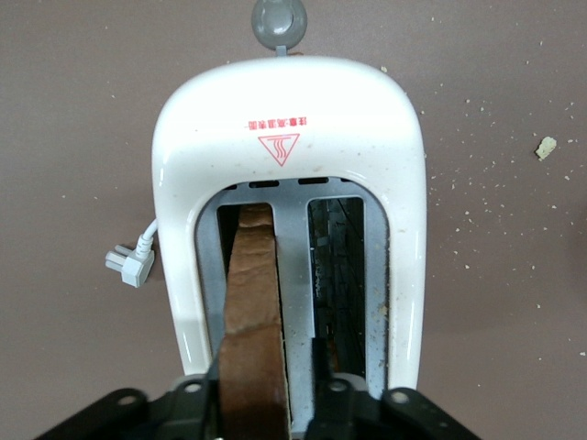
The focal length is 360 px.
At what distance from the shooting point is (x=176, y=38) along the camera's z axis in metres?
0.283

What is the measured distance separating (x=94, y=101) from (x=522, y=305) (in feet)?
1.445

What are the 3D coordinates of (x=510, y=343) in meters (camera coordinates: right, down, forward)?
(0.221, 0.124, 0.365)

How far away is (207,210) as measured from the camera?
159 millimetres

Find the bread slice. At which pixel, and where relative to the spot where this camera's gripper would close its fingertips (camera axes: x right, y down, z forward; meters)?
[252, 311], offset (-0.005, -0.032, -0.040)

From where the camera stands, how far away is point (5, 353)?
1.205 ft

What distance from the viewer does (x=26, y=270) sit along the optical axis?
341 millimetres

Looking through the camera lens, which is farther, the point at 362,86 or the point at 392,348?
the point at 392,348

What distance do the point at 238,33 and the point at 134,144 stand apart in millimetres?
128

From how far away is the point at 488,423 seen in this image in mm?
394

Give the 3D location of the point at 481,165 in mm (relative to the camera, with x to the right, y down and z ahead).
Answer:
(163, -52, 312)

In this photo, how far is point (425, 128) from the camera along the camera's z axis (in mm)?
304

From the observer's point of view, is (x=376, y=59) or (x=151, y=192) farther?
(x=151, y=192)

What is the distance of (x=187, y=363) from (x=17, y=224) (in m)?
0.263

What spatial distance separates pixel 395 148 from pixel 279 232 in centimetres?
6.3

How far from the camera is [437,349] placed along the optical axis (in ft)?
1.203

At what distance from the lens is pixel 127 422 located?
103 mm

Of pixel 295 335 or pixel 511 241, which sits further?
pixel 511 241
